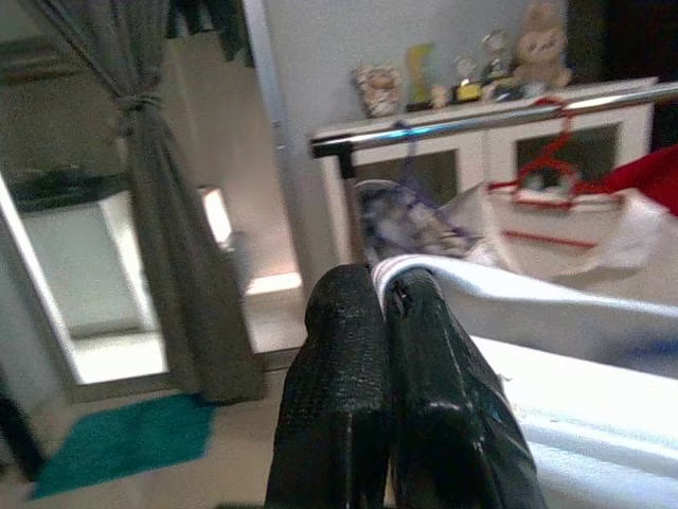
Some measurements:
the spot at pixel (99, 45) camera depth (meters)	1.019
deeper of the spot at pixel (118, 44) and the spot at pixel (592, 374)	spot at pixel (118, 44)
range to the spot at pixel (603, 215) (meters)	0.505
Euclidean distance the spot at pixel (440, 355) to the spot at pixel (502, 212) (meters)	0.560
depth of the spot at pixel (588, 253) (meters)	0.521
